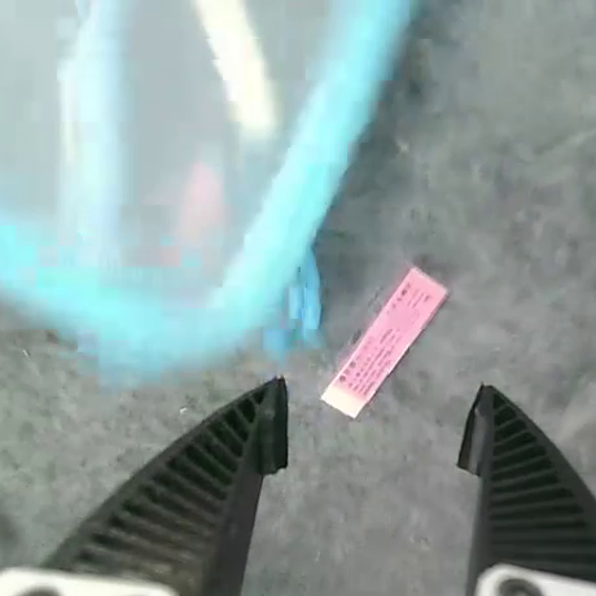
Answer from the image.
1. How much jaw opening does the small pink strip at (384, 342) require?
1.7 centimetres, roughly.
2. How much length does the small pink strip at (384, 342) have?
It's about 6.0 centimetres long.
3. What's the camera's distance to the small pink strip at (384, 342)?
Roughly 21.0 centimetres from the viewpoint.
